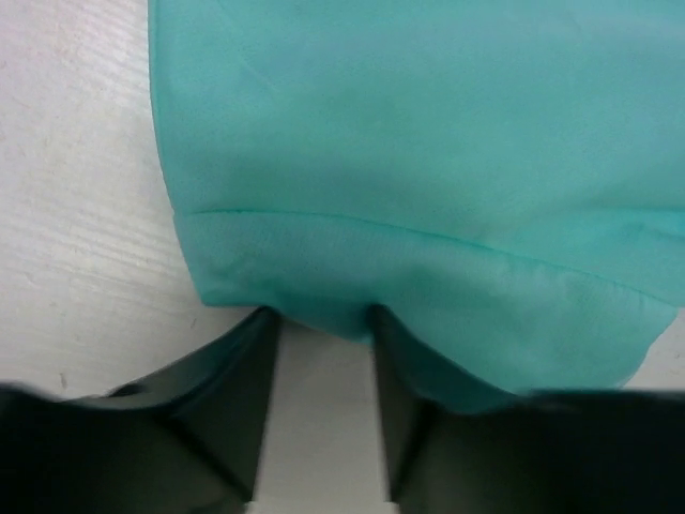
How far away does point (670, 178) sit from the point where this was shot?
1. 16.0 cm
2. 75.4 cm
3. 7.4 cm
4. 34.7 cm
1
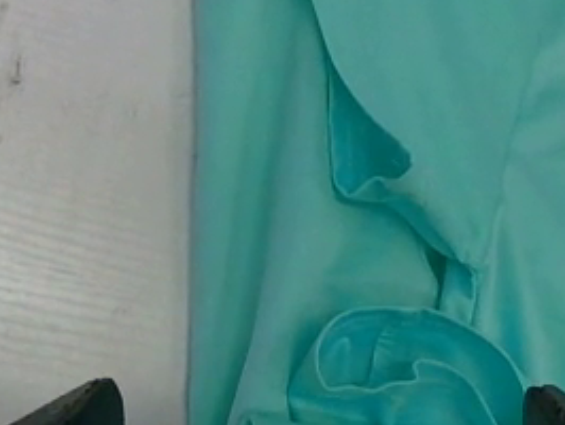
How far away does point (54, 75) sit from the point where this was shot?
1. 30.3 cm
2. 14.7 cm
1
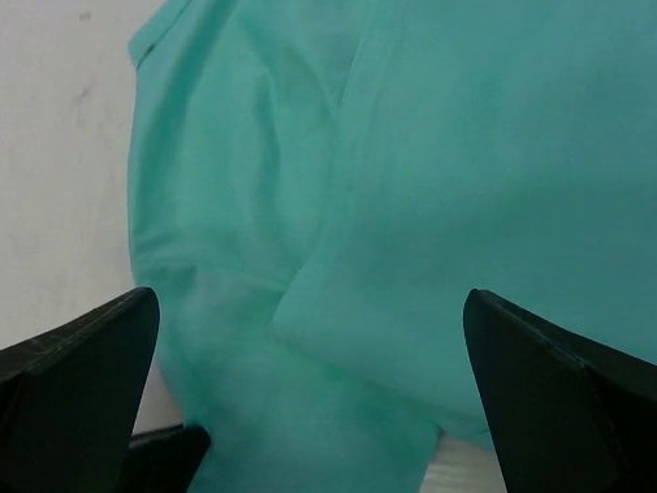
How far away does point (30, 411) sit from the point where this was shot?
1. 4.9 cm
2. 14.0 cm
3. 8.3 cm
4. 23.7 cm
3
